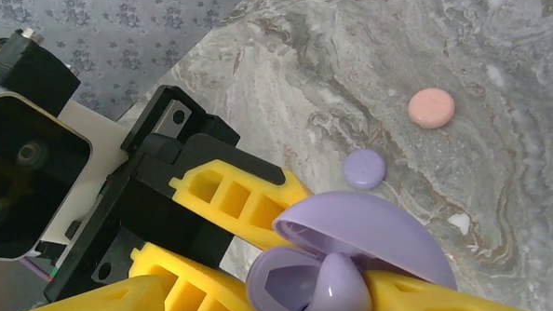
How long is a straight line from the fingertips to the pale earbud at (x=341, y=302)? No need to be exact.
Approximately 2 cm
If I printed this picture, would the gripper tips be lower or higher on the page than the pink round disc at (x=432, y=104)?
Lower
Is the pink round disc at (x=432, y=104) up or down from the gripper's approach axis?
Down
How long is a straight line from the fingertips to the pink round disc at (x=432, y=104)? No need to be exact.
Approximately 39 cm
